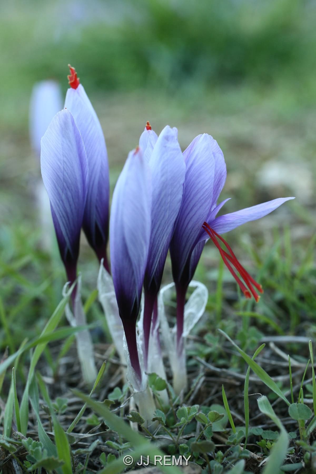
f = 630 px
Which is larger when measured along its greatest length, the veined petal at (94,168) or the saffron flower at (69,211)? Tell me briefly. The saffron flower.
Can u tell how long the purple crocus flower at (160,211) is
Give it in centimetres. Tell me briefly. 5.1 cm or so.
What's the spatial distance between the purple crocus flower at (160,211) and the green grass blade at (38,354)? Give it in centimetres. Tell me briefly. ~4.9 cm
